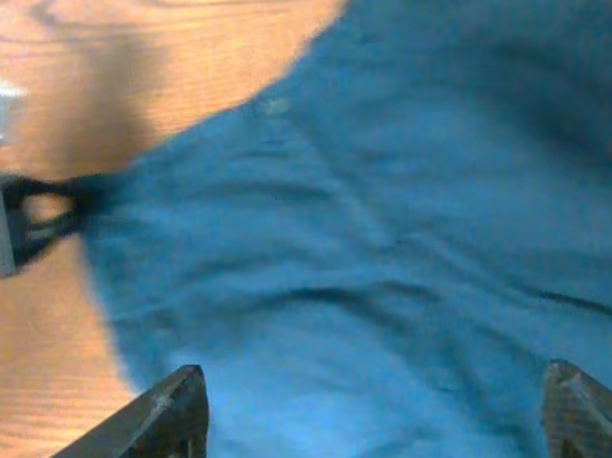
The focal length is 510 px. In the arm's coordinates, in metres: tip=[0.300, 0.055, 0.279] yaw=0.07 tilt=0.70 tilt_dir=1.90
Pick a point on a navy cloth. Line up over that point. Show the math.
Navy cloth: pixel (525, 183)
Spot straight below the gripper: (454, 362)
Error right in the picture ≈ 0.057 m
Error up in the picture ≈ 0.129 m
Picture right, in the arm's axes = (cos(yaw), sin(yaw)) = (cos(0.07), sin(0.07)) = (0.998, 0.070)
Picture up, in the arm's axes = (-sin(yaw), cos(yaw)) = (-0.070, 0.998)
Move = error right · picture right + error up · picture up = 0.057 · (0.998, 0.070) + 0.129 · (-0.070, 0.998) = (0.048, 0.133) m
Goal = tip + move = (0.300, 0.055) + (0.048, 0.133) = (0.348, 0.188) m
Length of the move = √(0.048² + 0.133²) = 0.141 m
Already lined up (within 0.02 m)? 0.141 ≥ 0.02, so no
